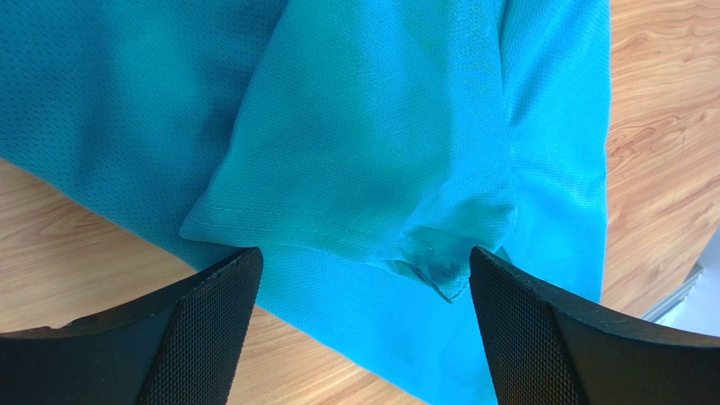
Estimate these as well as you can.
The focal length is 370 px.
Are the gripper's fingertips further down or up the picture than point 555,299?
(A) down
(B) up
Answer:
(B) up
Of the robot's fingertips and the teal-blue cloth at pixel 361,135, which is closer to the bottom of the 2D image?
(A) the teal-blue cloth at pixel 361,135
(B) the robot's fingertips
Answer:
(B) the robot's fingertips
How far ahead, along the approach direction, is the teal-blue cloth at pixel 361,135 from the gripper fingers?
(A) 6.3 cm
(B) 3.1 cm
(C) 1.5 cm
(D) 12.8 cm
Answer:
(B) 3.1 cm
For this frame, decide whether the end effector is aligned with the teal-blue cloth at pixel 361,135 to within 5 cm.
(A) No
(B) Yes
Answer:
(B) Yes
